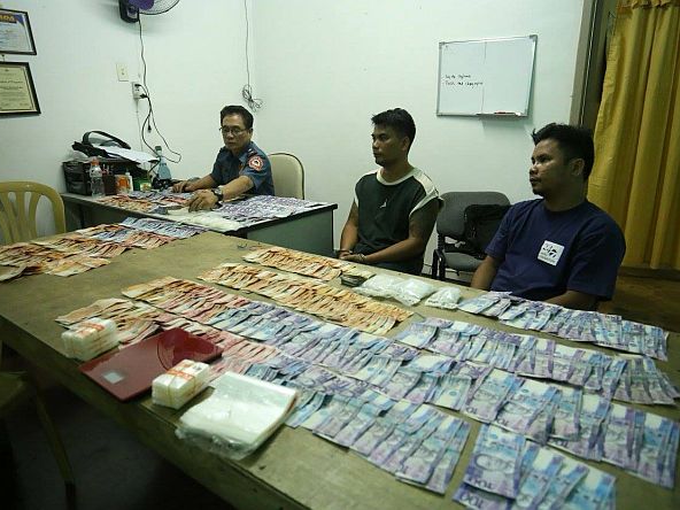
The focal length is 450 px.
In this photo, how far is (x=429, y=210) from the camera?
2.13m

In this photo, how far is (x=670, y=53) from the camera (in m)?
2.92

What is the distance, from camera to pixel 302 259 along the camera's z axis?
168 cm

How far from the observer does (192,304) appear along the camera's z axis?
127cm

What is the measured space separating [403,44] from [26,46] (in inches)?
97.6

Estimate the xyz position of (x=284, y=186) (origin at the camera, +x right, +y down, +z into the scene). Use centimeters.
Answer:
(-39, -48, 316)

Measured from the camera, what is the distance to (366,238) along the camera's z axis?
2322mm

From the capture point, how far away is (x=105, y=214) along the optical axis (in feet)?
9.10

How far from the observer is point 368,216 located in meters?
2.32

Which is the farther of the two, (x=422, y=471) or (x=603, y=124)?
(x=603, y=124)

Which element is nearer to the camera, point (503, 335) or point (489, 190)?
point (503, 335)

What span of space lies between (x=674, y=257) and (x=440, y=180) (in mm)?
1758

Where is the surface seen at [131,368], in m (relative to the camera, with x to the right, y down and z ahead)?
(-0.44, 0.24, 0.95)

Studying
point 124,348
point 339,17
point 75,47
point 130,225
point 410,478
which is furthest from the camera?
point 339,17

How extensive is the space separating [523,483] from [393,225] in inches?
64.2

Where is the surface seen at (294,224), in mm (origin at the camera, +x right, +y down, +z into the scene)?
(-251, -168, 2474)

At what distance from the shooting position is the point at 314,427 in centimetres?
78

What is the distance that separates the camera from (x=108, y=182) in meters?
2.90

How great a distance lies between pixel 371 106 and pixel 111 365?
3.08 meters

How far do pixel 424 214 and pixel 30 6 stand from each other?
8.87 feet

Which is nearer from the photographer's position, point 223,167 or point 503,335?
point 503,335

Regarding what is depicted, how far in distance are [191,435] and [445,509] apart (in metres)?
0.42

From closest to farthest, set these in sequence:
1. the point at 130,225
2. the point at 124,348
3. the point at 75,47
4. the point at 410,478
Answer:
the point at 410,478
the point at 124,348
the point at 130,225
the point at 75,47
